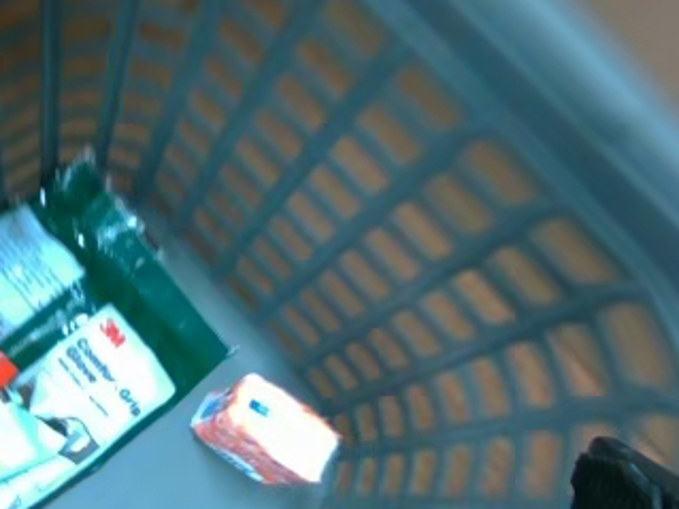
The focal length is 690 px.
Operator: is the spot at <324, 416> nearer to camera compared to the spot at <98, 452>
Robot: No.
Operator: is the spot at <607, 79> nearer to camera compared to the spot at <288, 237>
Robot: Yes.
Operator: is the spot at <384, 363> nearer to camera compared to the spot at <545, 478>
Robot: No.
